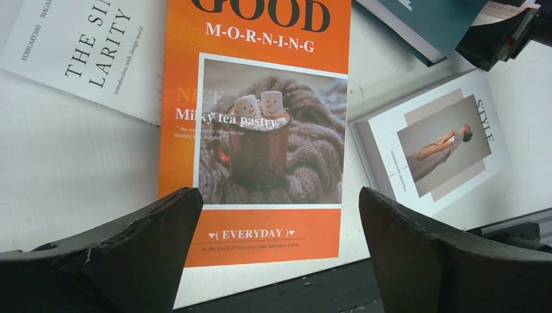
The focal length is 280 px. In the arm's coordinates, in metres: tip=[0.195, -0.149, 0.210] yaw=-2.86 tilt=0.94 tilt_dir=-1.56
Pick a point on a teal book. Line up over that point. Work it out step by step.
Teal book: pixel (430, 23)
Spot straight below the gripper: (236, 183)
Offset right in the image ≈ 0.242 m
Offset up in the image ≈ 0.192 m
Image right, in the arm's axes = (cos(yaw), sin(yaw)) = (cos(-2.86), sin(-2.86)) = (-0.961, -0.278)
Image up, in the arm's axes = (-sin(yaw), cos(yaw)) = (0.278, -0.961)
Move = offset right · image right + offset up · image up = 0.242 · (-0.961, -0.278) + 0.192 · (0.278, -0.961) = (-0.179, -0.252) m
Target = tip + move = (0.195, -0.149) + (-0.179, -0.252) = (0.016, -0.401) m
Distance to move = √((-0.179)² + (-0.252)²) = 0.309 m
Lined up before moving (within 0.02 m)? 0.309 ≥ 0.02, so no
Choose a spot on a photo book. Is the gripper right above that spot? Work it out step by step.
Photo book: pixel (258, 52)
Spot straight below the gripper: (236, 183)
Offset right in the image ≈ 0.018 m
Offset up in the image ≈ 0.117 m
Image right, in the arm's axes = (cos(yaw), sin(yaw)) = (cos(-2.86), sin(-2.86)) = (-0.961, -0.278)
Image up, in the arm's axes = (-sin(yaw), cos(yaw)) = (0.278, -0.961)
Move = offset right · image right + offset up · image up = 0.018 · (-0.961, -0.278) + 0.117 · (0.278, -0.961) = (0.015, -0.117) m
Target = tip + move = (0.195, -0.149) + (0.015, -0.117) = (0.210, -0.266) m
Distance to move = √(0.015² + (-0.117)²) = 0.118 m
Lined up (within 0.02 m)? 0.118 ≥ 0.02, so no
